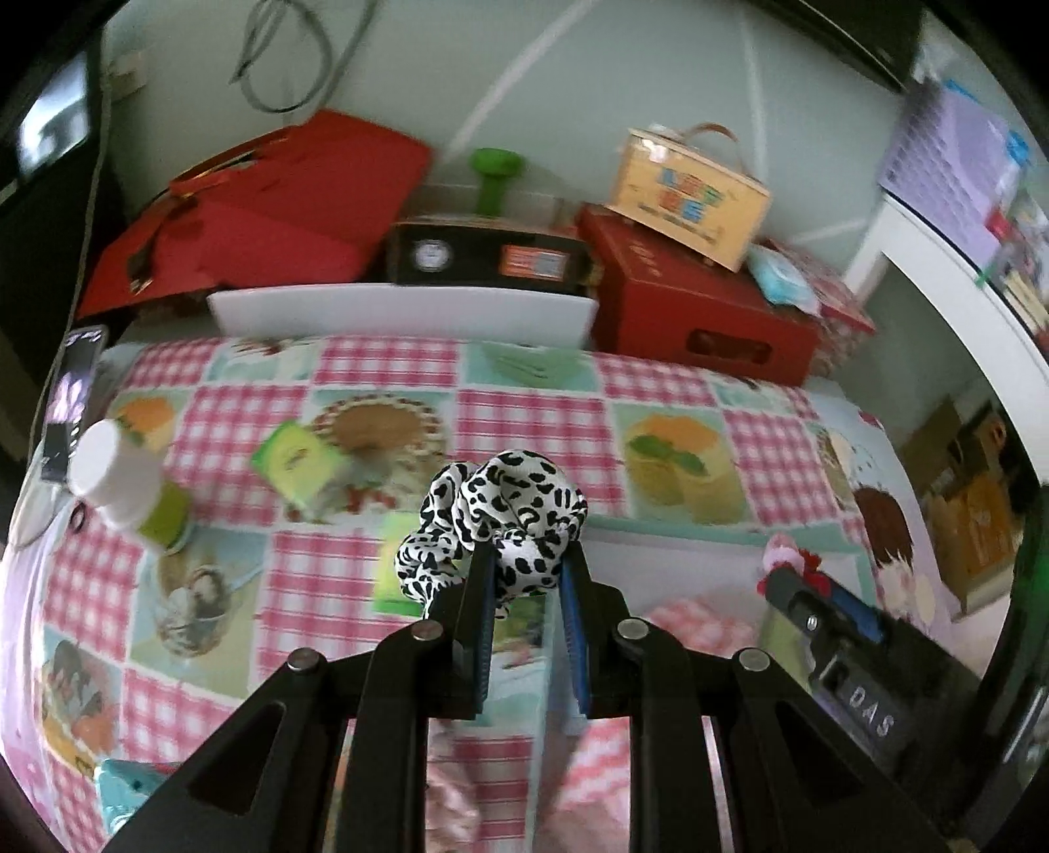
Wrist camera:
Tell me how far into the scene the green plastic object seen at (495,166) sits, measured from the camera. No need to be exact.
448 mm

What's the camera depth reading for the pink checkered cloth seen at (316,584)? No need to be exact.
216 mm

